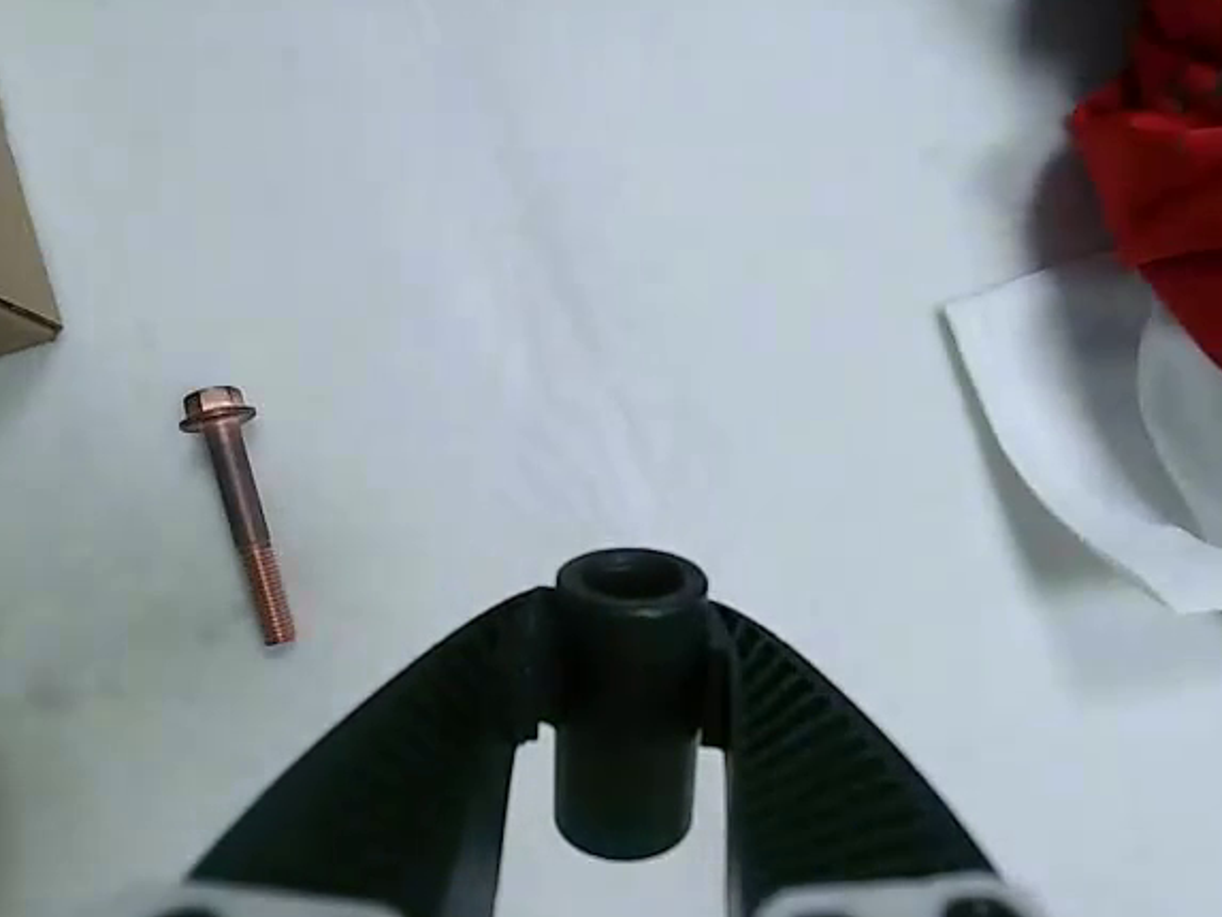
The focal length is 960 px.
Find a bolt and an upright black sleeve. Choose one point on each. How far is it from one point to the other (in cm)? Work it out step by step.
Bolt: pixel (239, 510), depth ≈ 27.2 cm
Upright black sleeve: pixel (630, 700), depth ≈ 12.5 cm
Difference in the image plane ≈ 11.6 cm
Depth difference = 27.2 - 12.5 = 14.7 cm
Total distance = √(difference in the image plane² + depth difference²) = √(11.6² + 14.7²) = 18.7 cm
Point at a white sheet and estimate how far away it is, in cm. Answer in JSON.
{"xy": [1088, 444], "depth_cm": 28.4}
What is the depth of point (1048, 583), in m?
0.280
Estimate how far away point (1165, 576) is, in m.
0.252
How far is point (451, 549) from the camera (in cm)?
28.0
